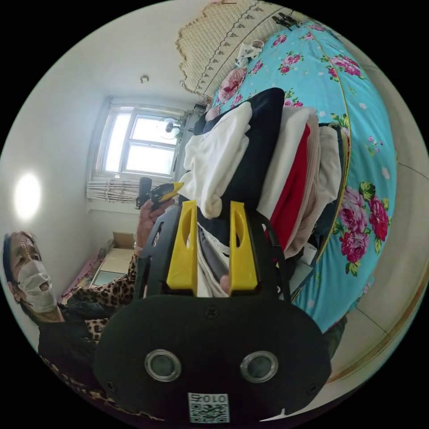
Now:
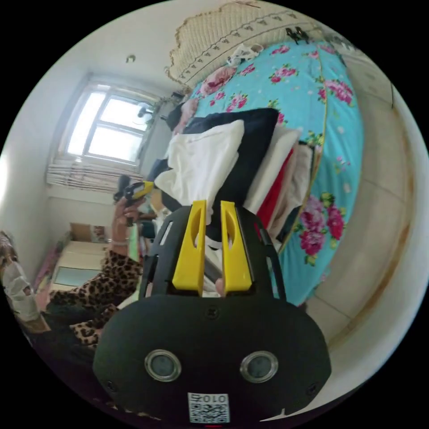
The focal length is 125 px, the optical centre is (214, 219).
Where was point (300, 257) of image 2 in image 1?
[341, 265]
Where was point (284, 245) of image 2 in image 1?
[322, 251]
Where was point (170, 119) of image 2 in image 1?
[197, 130]
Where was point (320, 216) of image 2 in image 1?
[361, 213]
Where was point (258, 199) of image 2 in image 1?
[275, 193]
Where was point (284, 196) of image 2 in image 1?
[312, 189]
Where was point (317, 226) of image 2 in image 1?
[359, 225]
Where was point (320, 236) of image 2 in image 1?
[363, 237]
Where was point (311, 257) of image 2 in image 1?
[353, 264]
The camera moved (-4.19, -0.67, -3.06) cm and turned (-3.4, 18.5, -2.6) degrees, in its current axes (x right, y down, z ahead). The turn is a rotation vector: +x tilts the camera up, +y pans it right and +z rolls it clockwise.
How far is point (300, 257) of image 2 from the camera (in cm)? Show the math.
In image 1: (341, 265)
Lens distortion: too large to triangulate
Estimated depth: about 35.3 cm
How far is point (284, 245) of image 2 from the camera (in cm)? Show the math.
In image 1: (322, 251)
Lens distortion: too large to triangulate
Estimated depth: about 39.5 cm
